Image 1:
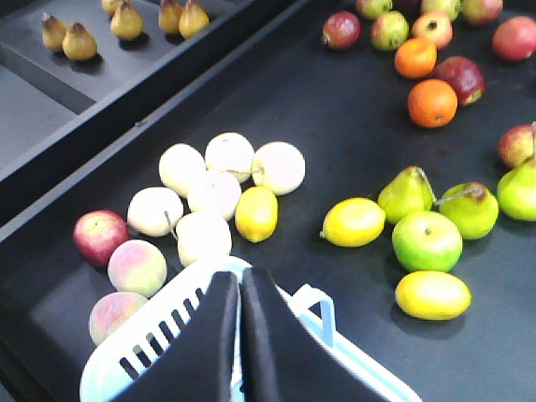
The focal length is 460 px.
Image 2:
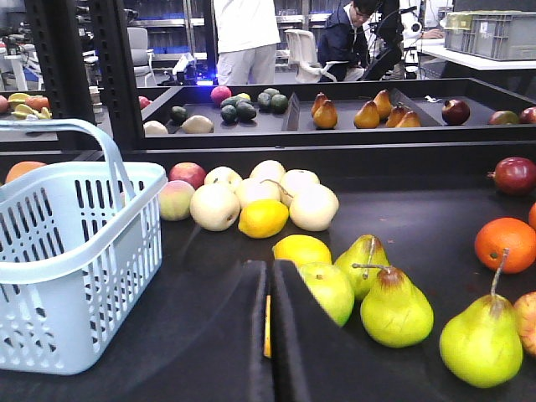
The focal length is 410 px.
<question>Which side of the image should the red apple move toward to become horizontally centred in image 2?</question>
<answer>left</answer>
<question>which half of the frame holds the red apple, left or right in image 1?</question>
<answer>left</answer>
